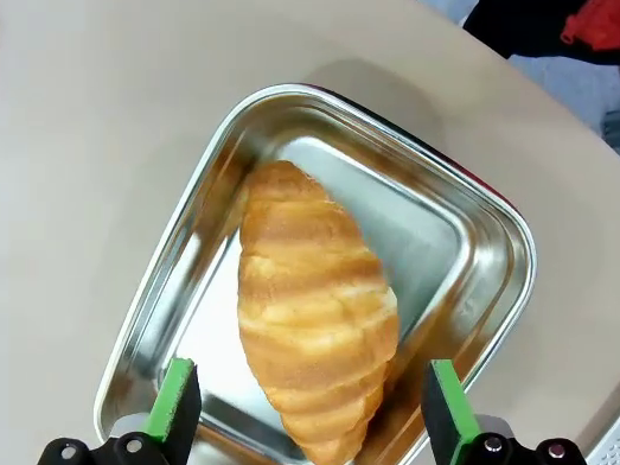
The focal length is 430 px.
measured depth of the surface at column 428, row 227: 0.192 m.
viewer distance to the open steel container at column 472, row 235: 0.189 m.
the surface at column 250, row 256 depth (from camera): 0.170 m.
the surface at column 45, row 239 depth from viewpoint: 0.213 m.
